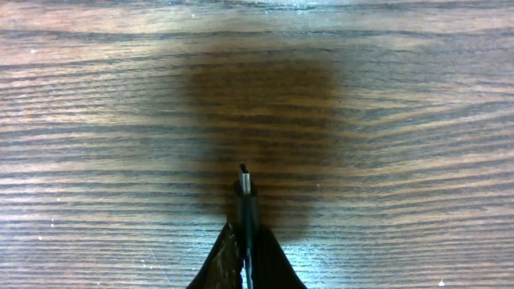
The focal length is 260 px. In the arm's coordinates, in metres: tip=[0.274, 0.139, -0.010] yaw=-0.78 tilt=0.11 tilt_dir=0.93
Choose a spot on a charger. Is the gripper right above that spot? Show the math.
Charger: at (246, 211)
Going straight down, the gripper lands at: (254, 232)
Error right in the picture ≈ -0.003 m
Error up in the picture ≈ 0.013 m
Picture right, in the arm's axes = (cos(yaw), sin(yaw)) = (cos(-0.78), sin(-0.78)) = (0.711, -0.703)
Picture up, in the arm's axes = (-sin(yaw), cos(yaw)) = (0.703, 0.711)
Move = error right * picture right + error up * picture up = -0.003 * (0.711, -0.703) + 0.013 * (0.703, 0.711) = (0.007, 0.011) m
New position = tip + move = (0.274, 0.139) + (0.007, 0.011) = (0.281, 0.150) m
Length of the move = sqrt(0.007^2 + 0.011^2) = 0.013 m
Lined up (within 0.02 m)? 0.013 < 0.02, so yes
